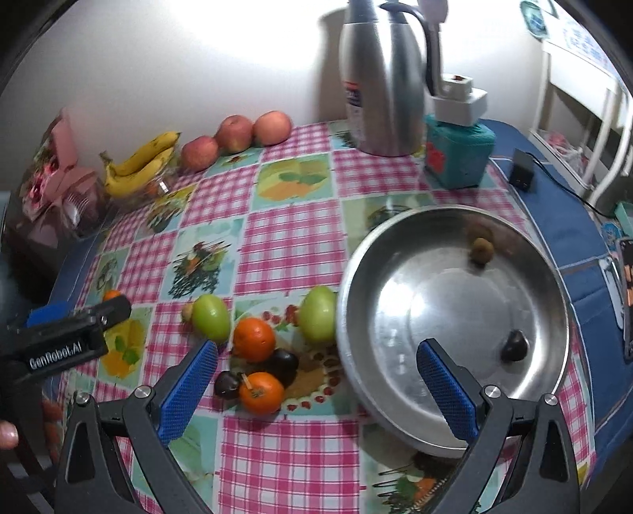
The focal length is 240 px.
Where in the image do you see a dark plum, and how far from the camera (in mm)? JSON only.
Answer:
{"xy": [514, 345], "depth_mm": 149}

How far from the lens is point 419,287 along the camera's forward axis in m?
0.218

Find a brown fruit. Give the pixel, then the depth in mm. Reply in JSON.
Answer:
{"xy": [481, 250], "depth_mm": 205}

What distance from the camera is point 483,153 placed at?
0.719ft

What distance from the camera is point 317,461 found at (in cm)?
15.3

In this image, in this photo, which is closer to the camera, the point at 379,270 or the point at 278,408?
the point at 278,408

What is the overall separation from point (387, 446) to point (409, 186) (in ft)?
0.969

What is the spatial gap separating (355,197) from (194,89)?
41.0cm

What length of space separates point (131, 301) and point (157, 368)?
128mm

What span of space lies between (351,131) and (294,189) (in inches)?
5.60

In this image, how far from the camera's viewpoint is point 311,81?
360mm

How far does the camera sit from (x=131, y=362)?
0.231 m

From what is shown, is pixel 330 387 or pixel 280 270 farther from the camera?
pixel 280 270

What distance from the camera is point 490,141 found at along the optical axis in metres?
0.203

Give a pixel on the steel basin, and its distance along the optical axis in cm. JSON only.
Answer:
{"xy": [395, 253], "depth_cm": 23.0}

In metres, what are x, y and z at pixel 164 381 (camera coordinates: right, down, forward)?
(-0.056, 0.040, 0.071)

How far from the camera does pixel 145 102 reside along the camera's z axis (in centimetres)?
33.8

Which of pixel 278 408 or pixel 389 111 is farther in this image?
pixel 389 111

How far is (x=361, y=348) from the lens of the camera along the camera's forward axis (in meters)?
0.183

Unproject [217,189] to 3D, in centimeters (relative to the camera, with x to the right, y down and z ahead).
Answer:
(-16.4, -13.8, 36.4)
